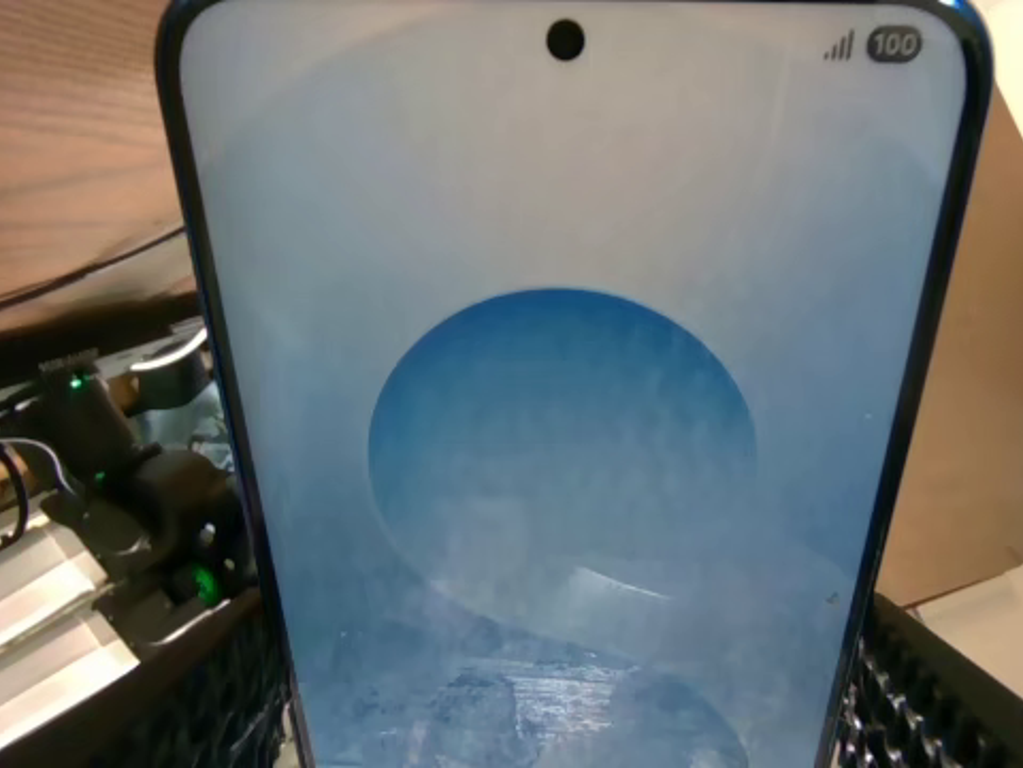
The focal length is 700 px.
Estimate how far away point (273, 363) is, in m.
0.074
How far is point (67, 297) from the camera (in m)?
0.410
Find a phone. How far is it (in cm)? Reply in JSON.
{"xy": [574, 220], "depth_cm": 6.6}
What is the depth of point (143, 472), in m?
0.442
